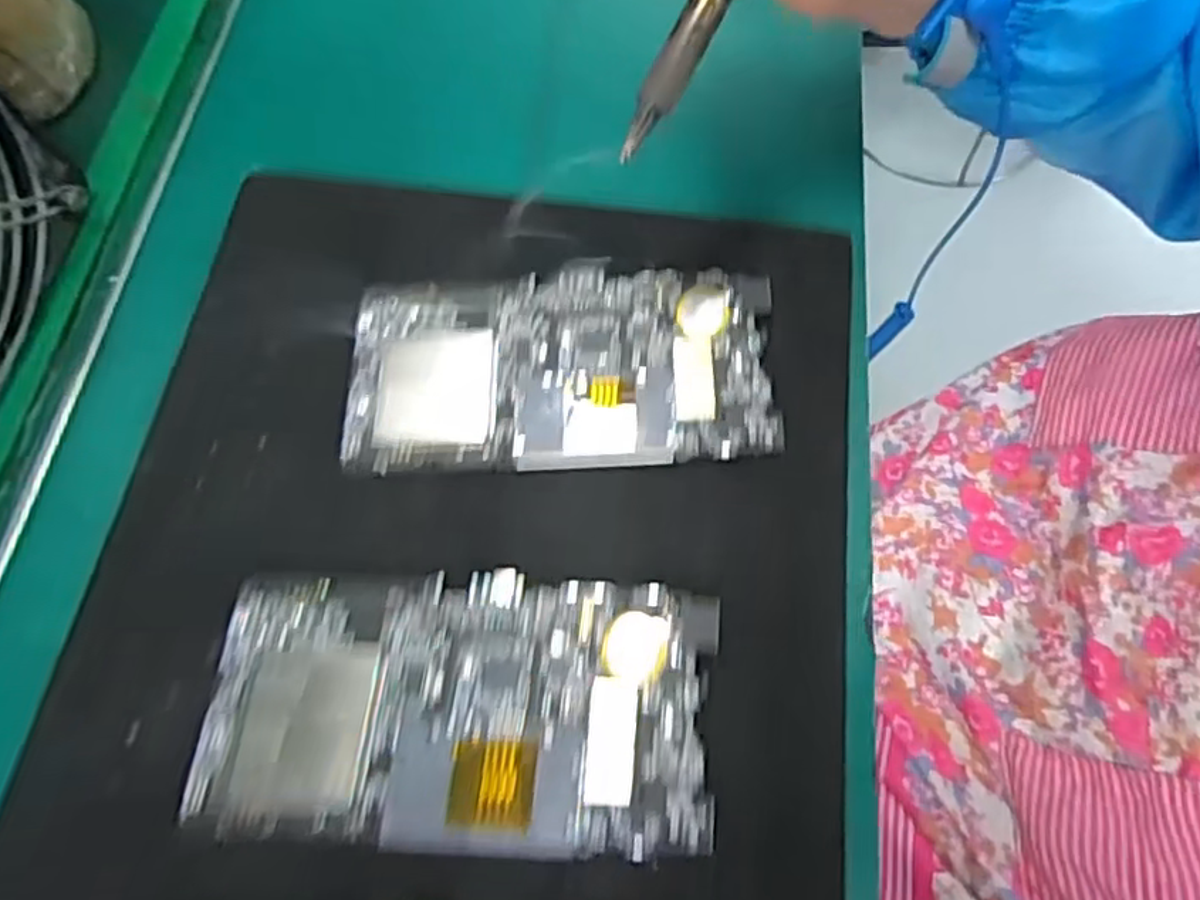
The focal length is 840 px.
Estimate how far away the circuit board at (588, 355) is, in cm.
31.0
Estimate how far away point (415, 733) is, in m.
0.253
